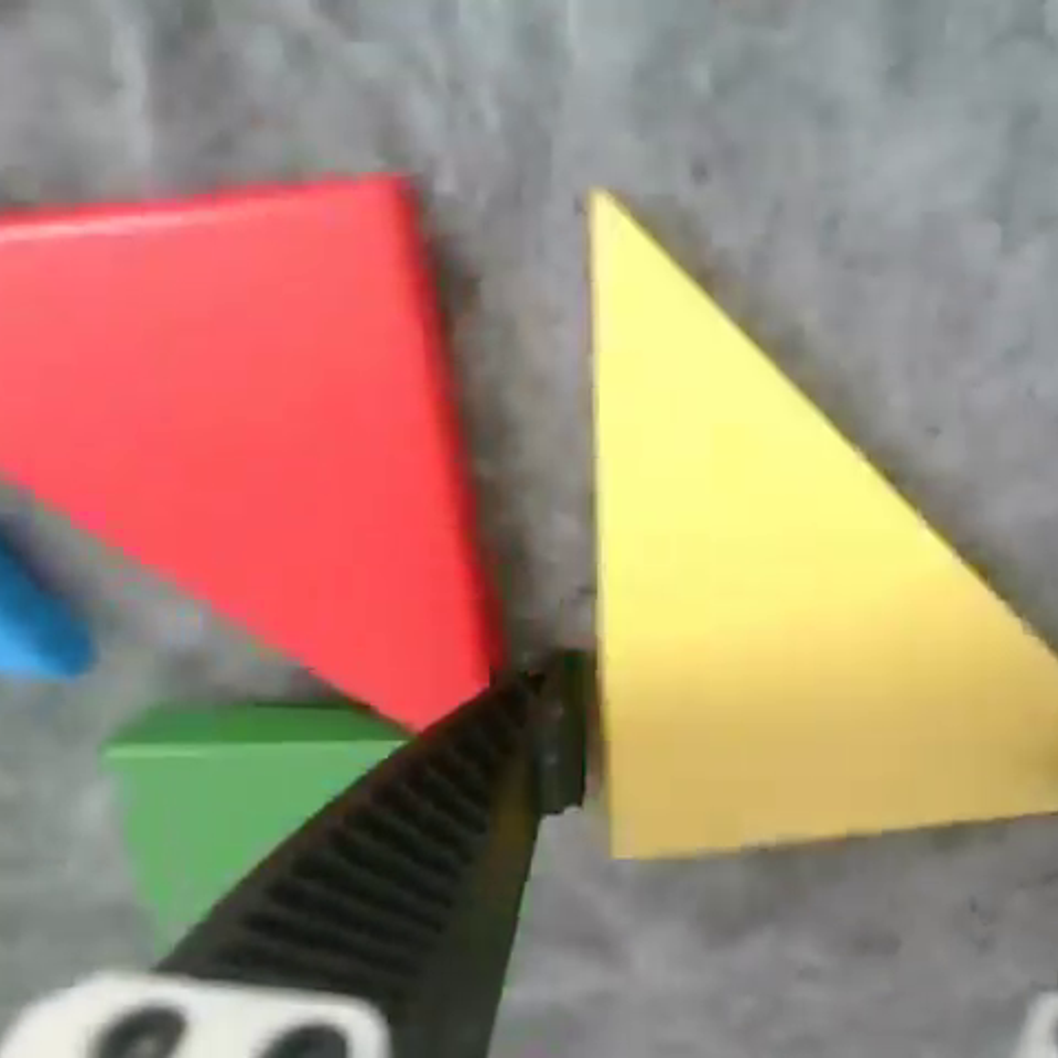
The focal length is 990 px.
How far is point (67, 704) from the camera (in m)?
0.122
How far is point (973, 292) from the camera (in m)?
0.101
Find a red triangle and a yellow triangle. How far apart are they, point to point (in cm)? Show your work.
Red triangle: pixel (239, 375), depth: about 9.4 cm
Yellow triangle: pixel (790, 596), depth: about 10.4 cm
Offset in the image plane: about 5.7 cm
Depth offset = 10.4 - 9.4 = 1.0 cm
Straight-line distance = sqrt(offset in the image plane^2 + depth offset^2) = sqrt(5.7^2 + 1.0^2) = 5.8 cm
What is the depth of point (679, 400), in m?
0.096
